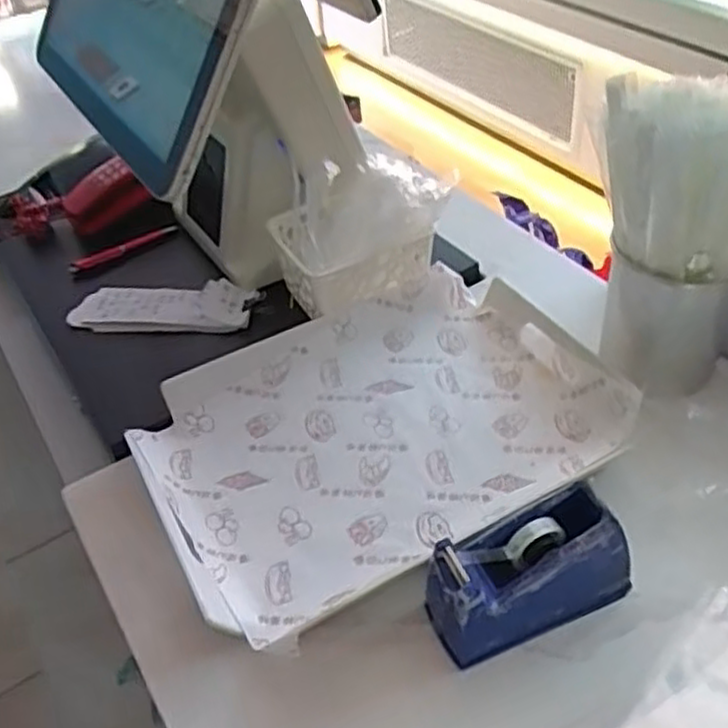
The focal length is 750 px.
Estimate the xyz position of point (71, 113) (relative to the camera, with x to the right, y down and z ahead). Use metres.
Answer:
(-0.623, -0.533, 1.602)

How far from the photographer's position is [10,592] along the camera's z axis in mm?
1756

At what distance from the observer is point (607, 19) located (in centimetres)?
186.7

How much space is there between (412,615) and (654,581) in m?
0.176

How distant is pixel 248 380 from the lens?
0.692 meters

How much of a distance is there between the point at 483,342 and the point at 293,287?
0.655ft

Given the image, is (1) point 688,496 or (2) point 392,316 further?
(2) point 392,316

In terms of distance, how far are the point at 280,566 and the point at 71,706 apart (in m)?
1.167

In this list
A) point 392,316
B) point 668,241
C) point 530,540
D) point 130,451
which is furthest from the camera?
point 392,316

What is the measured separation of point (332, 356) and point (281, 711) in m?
0.326

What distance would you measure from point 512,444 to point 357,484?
0.447 ft

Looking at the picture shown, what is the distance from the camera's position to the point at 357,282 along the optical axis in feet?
2.311

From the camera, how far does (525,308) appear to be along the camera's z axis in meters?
0.728

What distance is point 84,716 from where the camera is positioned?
1.484 meters

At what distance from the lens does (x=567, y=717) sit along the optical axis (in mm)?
477

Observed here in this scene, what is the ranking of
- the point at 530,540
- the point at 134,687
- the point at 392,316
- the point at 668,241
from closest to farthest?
the point at 530,540 < the point at 668,241 < the point at 392,316 < the point at 134,687

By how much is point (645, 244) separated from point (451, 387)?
209mm

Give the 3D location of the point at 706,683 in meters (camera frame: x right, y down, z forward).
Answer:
(0.220, 0.206, 0.484)

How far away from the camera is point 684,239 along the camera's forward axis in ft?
1.826

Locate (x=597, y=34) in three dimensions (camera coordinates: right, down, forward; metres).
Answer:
(0.598, -0.843, 1.925)

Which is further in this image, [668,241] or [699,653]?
[668,241]

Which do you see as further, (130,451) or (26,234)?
(26,234)

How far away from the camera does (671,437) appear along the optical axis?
602 mm
